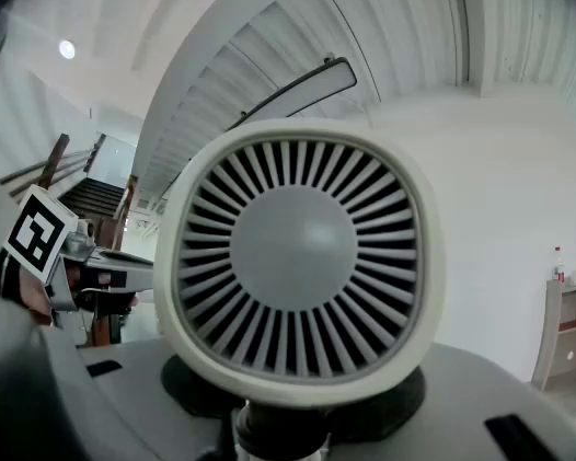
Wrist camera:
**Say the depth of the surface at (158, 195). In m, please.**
about 2.868 m

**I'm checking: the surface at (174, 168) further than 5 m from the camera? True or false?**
false

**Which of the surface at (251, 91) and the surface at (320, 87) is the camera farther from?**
the surface at (251, 91)

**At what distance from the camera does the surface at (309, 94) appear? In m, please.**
about 0.872 m

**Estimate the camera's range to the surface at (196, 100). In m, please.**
about 1.153 m

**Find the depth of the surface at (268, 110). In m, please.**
about 1.005 m

